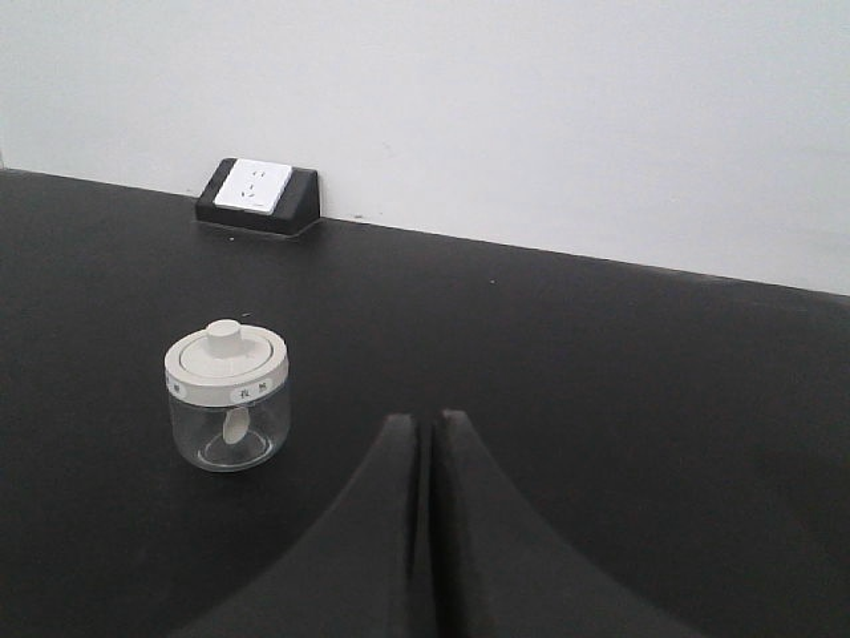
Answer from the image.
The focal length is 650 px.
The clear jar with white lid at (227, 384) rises 4 inches from the table.
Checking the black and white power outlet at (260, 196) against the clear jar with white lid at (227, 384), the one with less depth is the clear jar with white lid.
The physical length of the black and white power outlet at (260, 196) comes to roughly 6 inches.
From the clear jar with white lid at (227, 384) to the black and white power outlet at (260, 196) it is 20 inches.
